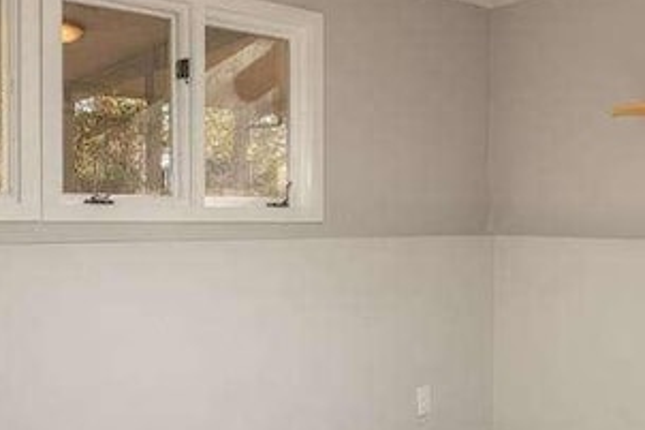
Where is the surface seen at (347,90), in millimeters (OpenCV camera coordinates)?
(100, -569, 3198)

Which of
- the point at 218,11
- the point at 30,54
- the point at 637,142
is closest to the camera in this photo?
the point at 30,54

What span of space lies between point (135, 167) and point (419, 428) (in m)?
1.92

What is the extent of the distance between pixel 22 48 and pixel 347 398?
6.65ft

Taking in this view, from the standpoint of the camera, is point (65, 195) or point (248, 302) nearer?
point (65, 195)

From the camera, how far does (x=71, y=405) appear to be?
2329mm

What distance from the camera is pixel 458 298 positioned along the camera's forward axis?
3626mm

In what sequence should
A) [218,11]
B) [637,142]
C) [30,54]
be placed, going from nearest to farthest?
[30,54] < [218,11] < [637,142]

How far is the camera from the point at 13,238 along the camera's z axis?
222 cm

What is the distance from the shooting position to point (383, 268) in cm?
331

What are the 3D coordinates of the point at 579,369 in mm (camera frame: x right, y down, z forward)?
(1208, 738, 3442)

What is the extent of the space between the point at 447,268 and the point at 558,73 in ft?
3.61

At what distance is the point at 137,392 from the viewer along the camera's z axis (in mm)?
2489

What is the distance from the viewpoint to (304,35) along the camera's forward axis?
3054 mm

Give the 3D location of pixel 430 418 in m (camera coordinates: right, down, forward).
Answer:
(0.52, 1.02, 3.50)

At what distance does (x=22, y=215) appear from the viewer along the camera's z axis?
2.24 meters

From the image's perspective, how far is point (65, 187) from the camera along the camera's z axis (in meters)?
2.37

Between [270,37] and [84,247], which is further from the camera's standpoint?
[270,37]

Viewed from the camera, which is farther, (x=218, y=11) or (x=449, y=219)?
(x=449, y=219)

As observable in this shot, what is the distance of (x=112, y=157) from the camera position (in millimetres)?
2521

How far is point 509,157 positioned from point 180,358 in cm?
211

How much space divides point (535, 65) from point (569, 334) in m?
1.36

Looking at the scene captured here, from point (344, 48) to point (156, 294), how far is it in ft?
4.72
